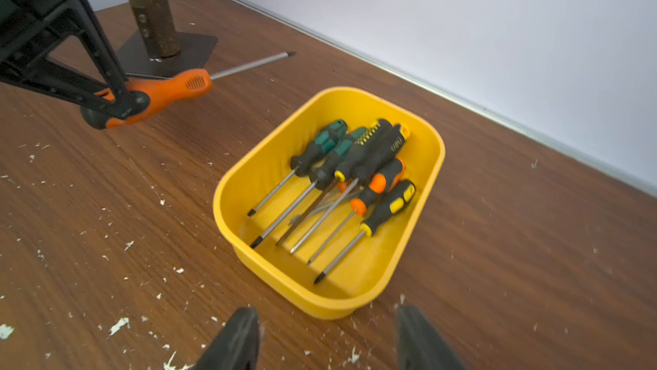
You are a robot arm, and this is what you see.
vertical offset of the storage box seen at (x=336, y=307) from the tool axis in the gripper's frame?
Down: 3.9 inches.
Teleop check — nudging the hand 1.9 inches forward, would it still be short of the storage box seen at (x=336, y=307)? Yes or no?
Yes.
